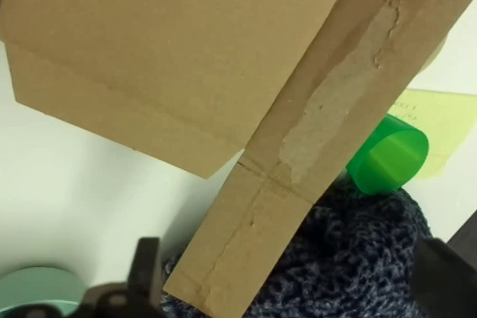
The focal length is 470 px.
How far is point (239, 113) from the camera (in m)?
0.29
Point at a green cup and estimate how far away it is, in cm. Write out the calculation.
Pixel: (389, 154)
Endpoints: (362, 193), (414, 127)
Span in the image = sqrt((414 - 362)^2 + (193 - 127)^2) = 84 px
True span ≈ 7.8 cm
Depth = focal length * true span / span in the image = 470 * 7.8 / 84 = 43.6 cm
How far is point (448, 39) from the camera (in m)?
0.48
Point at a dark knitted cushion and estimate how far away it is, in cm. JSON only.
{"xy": [326, 282], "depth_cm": 43.4}
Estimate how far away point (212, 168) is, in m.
0.31
